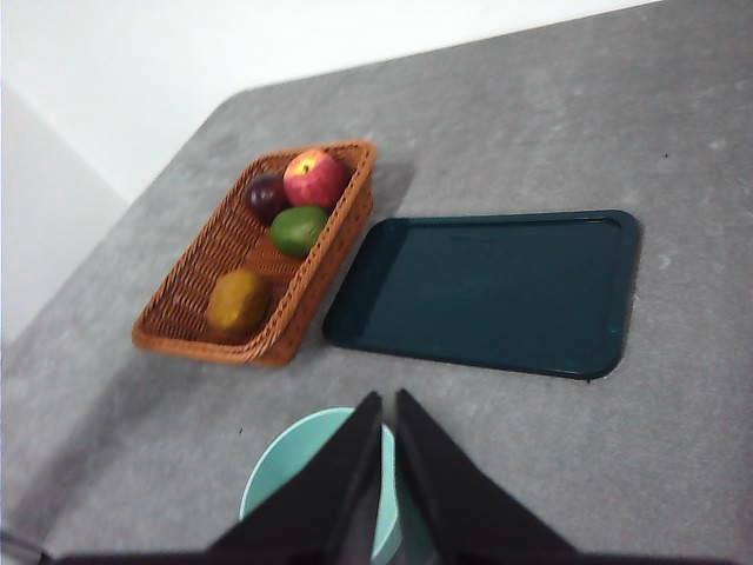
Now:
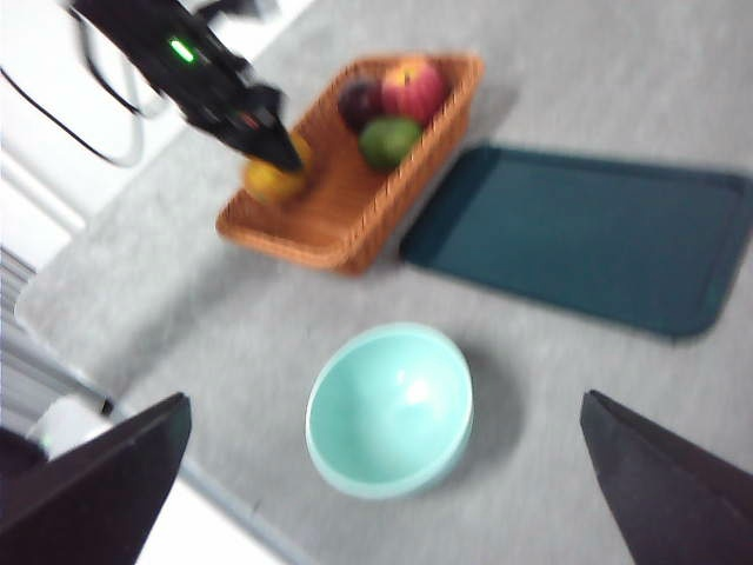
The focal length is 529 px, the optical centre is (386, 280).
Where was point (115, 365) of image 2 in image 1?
[38, 505]
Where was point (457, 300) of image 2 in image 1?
[383, 372]
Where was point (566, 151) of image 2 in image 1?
[463, 214]
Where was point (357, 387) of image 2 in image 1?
hidden
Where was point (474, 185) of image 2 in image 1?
[385, 257]
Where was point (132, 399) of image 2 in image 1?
[57, 539]
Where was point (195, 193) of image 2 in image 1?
[112, 307]
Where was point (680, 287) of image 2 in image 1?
[583, 324]
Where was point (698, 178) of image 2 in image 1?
[581, 221]
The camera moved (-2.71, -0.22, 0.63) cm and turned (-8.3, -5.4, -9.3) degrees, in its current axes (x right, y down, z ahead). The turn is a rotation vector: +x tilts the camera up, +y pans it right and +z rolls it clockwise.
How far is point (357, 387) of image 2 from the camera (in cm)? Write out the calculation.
In image 1: hidden, so can't triangulate
Depth ≈ 40.2 cm
